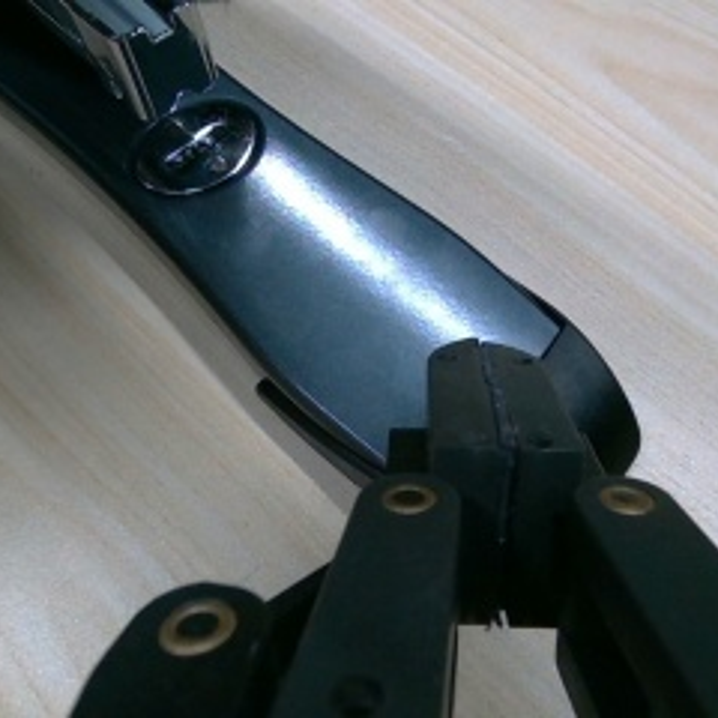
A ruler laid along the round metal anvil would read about 3 cm.
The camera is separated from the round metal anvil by 14 cm.
